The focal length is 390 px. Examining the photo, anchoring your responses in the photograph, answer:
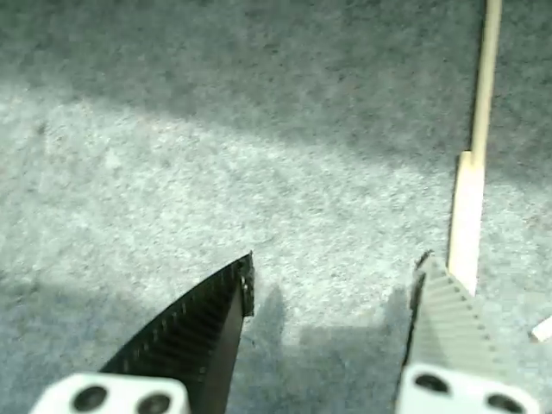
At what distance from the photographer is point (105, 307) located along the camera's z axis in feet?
0.59

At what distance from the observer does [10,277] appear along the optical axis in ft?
0.60

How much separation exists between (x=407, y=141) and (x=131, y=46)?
0.13m

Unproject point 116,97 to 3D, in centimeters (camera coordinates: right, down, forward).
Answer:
(-7.1, -4.9, 17.5)

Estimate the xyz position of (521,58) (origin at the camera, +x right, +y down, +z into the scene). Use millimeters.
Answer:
(103, -62, 163)

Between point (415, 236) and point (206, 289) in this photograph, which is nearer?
point (206, 289)

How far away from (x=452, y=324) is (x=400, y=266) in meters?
0.08

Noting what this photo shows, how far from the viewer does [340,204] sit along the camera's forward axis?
171mm

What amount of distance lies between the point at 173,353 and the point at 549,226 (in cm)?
16.0

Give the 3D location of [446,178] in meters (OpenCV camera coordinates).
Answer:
(0.073, -0.012, 0.167)

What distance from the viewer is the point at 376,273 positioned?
6.72 inches

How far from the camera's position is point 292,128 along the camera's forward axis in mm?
171

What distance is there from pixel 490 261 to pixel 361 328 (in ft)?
0.20

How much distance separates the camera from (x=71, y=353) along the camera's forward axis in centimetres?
18.2

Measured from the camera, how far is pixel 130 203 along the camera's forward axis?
17.7 centimetres

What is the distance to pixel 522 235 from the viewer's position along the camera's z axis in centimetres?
16.6

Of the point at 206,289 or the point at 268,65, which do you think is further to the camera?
the point at 268,65

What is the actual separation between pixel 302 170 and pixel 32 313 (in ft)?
0.47

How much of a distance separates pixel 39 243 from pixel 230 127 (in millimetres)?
104

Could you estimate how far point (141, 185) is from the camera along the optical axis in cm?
17.6
